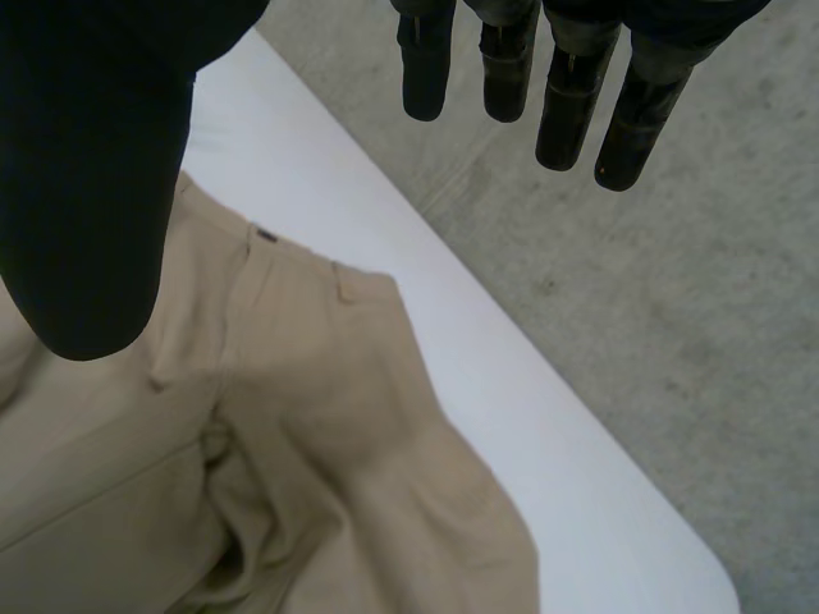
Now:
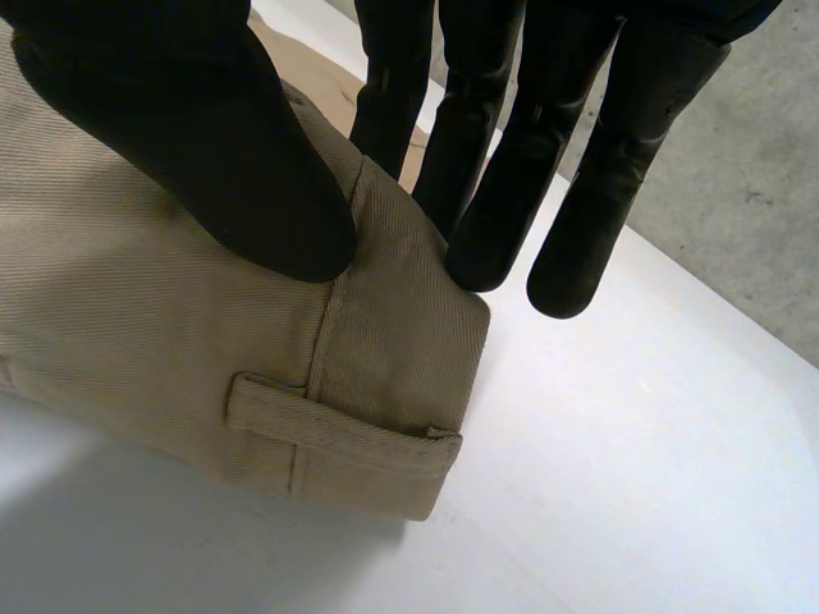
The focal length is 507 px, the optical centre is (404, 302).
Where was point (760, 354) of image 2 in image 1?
[651, 533]
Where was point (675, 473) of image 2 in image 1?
out of view
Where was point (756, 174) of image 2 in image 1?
[677, 369]
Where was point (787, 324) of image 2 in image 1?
[688, 503]
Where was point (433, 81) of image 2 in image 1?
[425, 223]
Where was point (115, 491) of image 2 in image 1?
out of view
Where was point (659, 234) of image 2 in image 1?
[592, 398]
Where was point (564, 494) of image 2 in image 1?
out of view
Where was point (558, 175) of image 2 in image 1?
[515, 328]
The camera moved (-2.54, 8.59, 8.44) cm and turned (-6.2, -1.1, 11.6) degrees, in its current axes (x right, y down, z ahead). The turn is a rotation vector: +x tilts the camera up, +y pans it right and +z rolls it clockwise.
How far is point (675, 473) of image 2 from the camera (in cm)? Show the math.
In image 1: out of view, so can't triangulate
Estimated depth ≈ 25.7 cm
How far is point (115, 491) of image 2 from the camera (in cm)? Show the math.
In image 1: out of view, so can't triangulate
Estimated depth ≈ 12.8 cm
